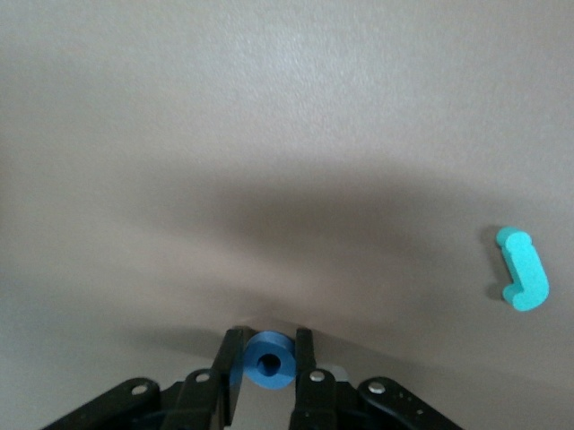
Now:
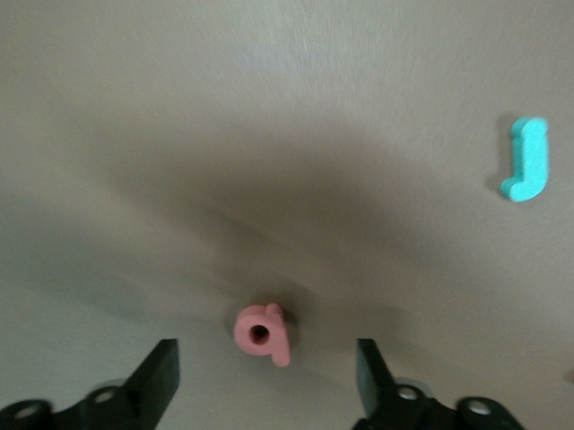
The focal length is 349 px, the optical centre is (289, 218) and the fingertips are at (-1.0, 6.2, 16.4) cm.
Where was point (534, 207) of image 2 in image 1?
[540, 318]
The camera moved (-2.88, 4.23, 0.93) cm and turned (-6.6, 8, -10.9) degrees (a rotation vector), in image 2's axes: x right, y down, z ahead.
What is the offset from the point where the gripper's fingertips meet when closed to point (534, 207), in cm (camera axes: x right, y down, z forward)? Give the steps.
Same point in image 1: (540, 318)
Lens distortion: small
Without the rotation = (540, 318) rotated by (6.6, -8, 10.9) degrees = (450, 306)
Disparity in y = 306 - 207 = 99 px
Pixels from centre = 306 - 218 = 88 px
Depth = (focal length * move down - pixels from centre * move ahead) / disparity = (349 * 4.23 - 88 * 0.93) / 99 = (1476.27 - 81.84) / 99 = 1394.43 / 99 = 14.1 cm
Right of the camera = (x - centre x) * depth / focal length = (534 - 289) * 14.1 / 349 = 9.9 cm
Down from the camera = (y - centre y) * depth / focal length = (207 - 218) * 14.1 / 349 = -0.4 cm
From the fingertips = (right, down, depth) - fingertips = (9.9, -0.4, 14.1) - (-1.0, 6.2, 16.4) = (10.9, -6.6, -2.3) cm
Would the fingertips close on that exact spot? no
